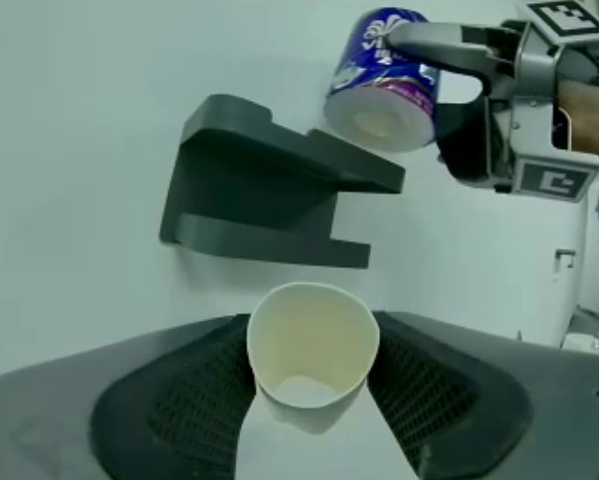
As far as I can tell, the holder at column 264, row 180 is 25 cm from the camera.
In this photo, of the spot at column 542, row 250 and the spot at column 198, row 82, the one closer to the camera is the spot at column 198, row 82.
The extra depth of the spot at column 336, row 181 over the spot at column 61, row 239 is 9 cm.
Comparing the spot at column 496, row 8 with the spot at column 303, row 95, the nearer to the camera is the spot at column 303, row 95.
Measured in 3D, the distance from the holder at column 264, row 180 to the spot at column 496, row 8 is 98 cm.
Looking through the camera, the spot at column 115, row 309 is about 20 cm away.
The distance separating the spot at column 61, row 239 and the spot at column 336, row 181 is roughly 24 cm.
